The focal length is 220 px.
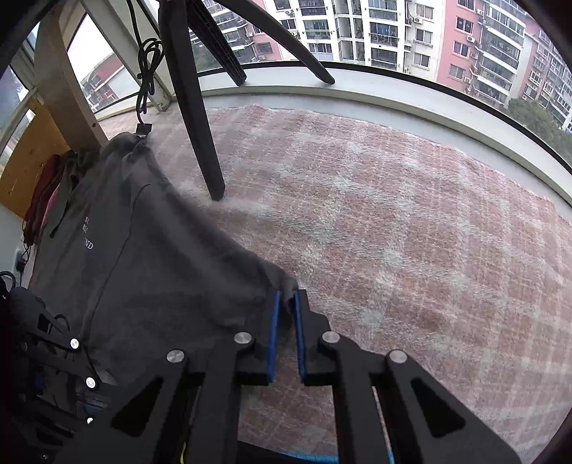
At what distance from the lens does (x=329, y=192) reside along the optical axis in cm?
15.1

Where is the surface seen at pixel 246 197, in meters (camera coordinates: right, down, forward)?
(-0.031, -0.031, 0.165)

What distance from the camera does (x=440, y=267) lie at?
0.368 ft

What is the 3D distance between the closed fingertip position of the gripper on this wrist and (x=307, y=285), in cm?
1.4

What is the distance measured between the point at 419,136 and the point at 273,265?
0.544 ft

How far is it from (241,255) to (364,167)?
110 millimetres

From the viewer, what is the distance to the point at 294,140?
0.178m

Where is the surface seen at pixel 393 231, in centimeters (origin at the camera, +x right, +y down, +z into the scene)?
(6.9, -0.4, 12.9)

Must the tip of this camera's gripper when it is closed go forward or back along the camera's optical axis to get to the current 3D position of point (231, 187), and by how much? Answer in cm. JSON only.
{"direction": "forward", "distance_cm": 4.4}

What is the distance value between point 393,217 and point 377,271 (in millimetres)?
38

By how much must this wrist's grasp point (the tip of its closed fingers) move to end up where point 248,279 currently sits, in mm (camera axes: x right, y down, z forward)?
(-24, -10, 7)

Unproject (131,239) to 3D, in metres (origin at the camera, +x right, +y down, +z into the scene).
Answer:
(-0.146, 0.002, 0.171)

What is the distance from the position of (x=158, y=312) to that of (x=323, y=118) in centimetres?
21.7

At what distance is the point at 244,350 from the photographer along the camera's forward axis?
0.071 m

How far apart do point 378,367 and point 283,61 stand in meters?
0.291

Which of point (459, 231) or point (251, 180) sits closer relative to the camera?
point (459, 231)

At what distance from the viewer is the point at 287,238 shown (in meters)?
0.145

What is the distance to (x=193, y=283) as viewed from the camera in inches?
5.55

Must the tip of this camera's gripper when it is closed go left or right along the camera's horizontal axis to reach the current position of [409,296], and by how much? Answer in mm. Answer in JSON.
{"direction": "right", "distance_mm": 72}

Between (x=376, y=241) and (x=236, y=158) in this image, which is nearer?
(x=376, y=241)

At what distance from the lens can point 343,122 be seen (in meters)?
0.175

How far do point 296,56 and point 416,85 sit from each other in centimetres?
12.0

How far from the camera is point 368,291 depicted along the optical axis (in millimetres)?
119

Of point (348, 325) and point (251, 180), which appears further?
point (251, 180)

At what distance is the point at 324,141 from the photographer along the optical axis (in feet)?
0.557
